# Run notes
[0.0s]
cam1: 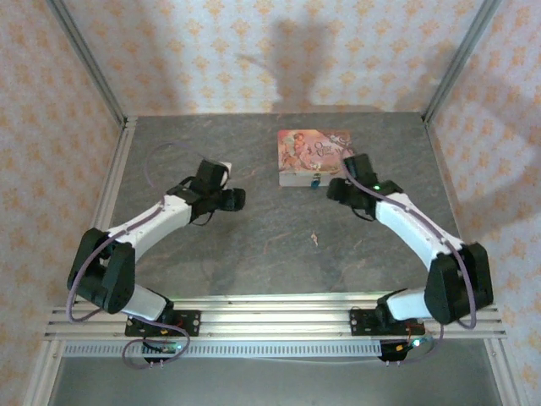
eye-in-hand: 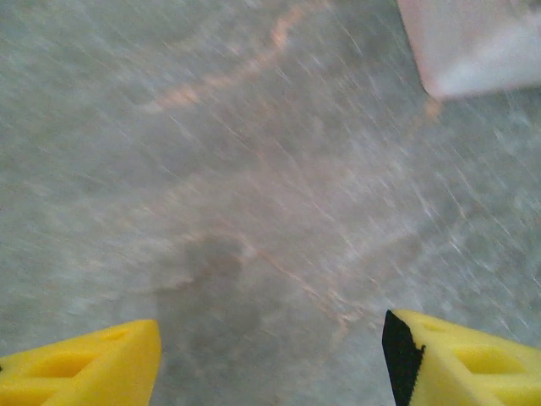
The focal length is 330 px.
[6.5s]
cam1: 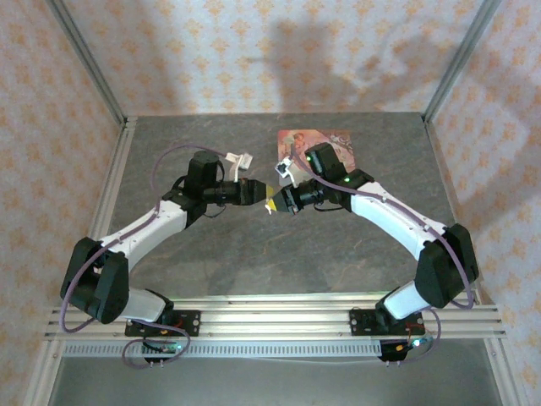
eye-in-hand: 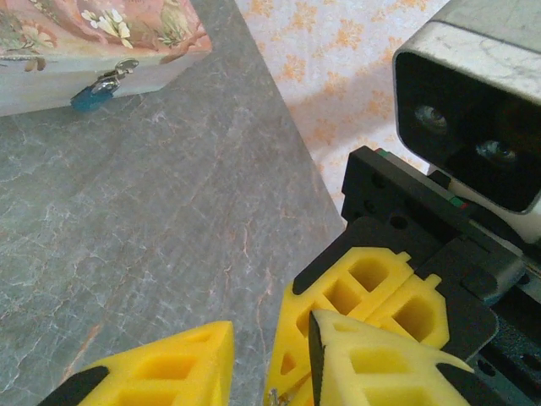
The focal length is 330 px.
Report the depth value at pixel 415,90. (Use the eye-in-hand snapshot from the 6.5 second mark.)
The depth is 8.2 cm.
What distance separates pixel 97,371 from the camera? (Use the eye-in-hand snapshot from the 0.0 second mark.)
It's 6.4 cm away.
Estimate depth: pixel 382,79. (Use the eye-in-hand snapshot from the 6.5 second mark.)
62.2 cm from the camera.
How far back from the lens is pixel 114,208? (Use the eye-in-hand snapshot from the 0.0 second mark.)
That's 18.2 cm.
